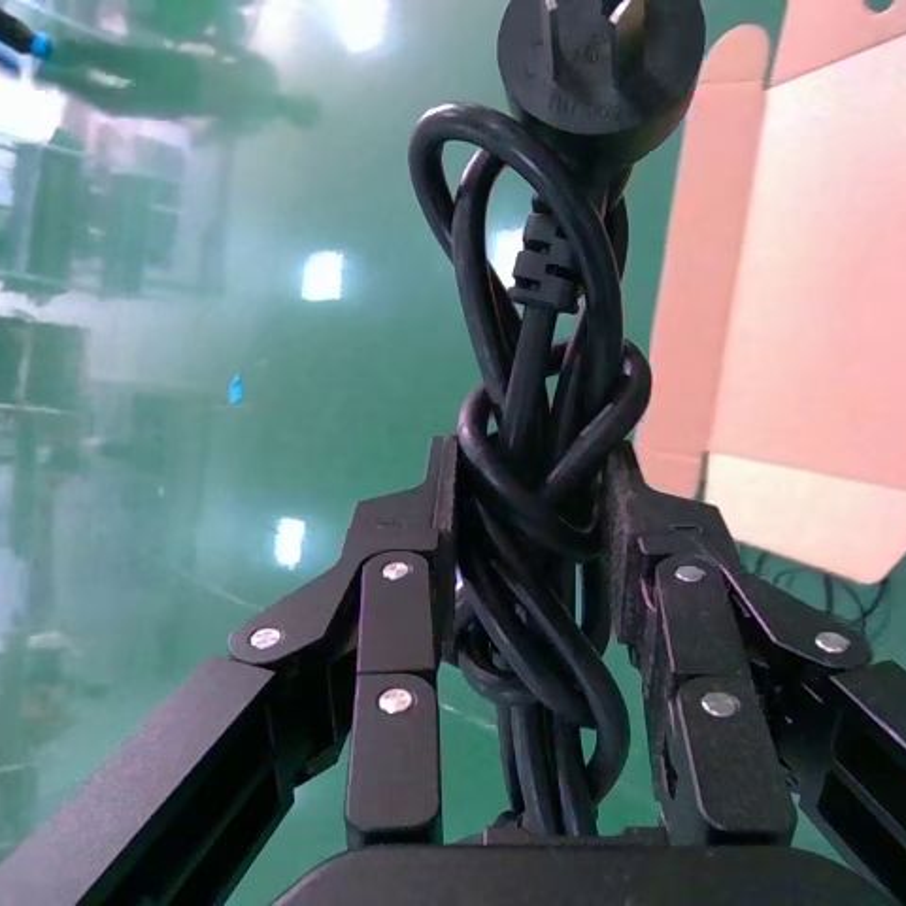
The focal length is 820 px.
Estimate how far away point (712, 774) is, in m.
0.087
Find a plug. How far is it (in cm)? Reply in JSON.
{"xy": [603, 57], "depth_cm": 13.2}
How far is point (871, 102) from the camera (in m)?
0.415
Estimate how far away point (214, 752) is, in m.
0.091
